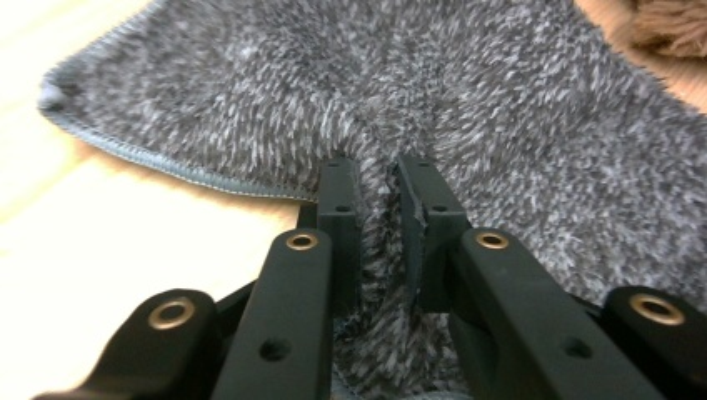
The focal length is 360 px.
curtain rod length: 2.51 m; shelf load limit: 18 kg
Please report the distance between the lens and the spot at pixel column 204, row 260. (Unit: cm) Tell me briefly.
About 11.8 cm from the camera.
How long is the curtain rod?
2.51 m
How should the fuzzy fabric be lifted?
Pinch a fold firmly, then lift slowly.
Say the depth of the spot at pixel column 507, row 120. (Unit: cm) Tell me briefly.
Depth: 14.3 cm.
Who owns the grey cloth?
The photo can't tell us who owns it.
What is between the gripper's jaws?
Part of the fuzzy grey cloth.
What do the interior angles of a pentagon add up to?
The interior angles of a simple pentagon add up to 540 degrees.
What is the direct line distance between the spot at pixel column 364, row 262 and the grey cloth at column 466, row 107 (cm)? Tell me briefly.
My estimate is 8.5 cm.
